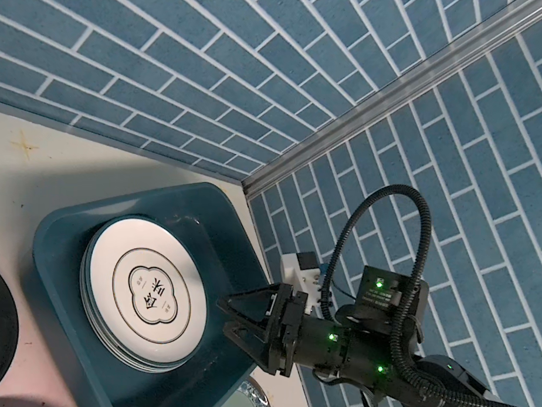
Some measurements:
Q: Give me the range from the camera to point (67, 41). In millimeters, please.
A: about 437 mm
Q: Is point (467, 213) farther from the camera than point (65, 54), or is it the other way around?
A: point (467, 213)
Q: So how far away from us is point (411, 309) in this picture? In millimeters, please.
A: about 410 mm
